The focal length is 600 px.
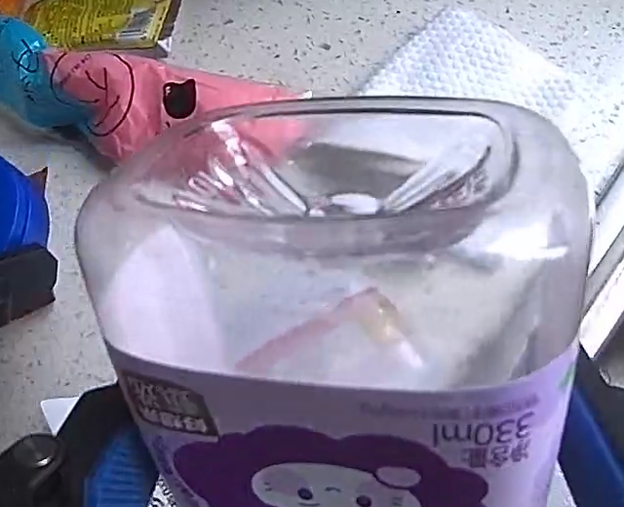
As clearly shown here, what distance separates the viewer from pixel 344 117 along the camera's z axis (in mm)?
89

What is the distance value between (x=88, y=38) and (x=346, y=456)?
262 millimetres

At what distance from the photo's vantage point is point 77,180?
0.237m

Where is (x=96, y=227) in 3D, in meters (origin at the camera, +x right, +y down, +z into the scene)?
(-0.030, -0.003, 0.079)

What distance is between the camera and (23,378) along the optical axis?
20.6 cm

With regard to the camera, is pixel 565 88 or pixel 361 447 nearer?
pixel 361 447

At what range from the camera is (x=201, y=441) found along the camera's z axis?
7.7cm

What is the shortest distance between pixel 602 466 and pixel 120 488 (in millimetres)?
71

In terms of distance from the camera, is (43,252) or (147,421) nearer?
(147,421)

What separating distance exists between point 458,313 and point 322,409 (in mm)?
20

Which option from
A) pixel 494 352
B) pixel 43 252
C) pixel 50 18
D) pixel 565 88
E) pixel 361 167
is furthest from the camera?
pixel 50 18

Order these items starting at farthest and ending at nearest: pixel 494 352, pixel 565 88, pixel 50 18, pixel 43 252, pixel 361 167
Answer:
pixel 50 18 > pixel 565 88 > pixel 43 252 > pixel 361 167 > pixel 494 352

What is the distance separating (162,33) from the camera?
255mm

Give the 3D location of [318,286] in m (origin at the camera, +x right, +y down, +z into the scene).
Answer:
(0.001, 0.004, 0.069)

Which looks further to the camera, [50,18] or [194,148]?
[50,18]

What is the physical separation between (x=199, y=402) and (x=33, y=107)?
20.5 centimetres

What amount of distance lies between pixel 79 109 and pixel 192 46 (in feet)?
0.207

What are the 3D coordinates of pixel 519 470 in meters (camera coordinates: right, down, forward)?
(0.027, 0.030, 0.072)

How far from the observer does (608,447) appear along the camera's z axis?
7.5cm

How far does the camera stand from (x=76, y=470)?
79 mm

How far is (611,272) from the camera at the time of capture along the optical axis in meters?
0.189

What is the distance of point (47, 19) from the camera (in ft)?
0.902
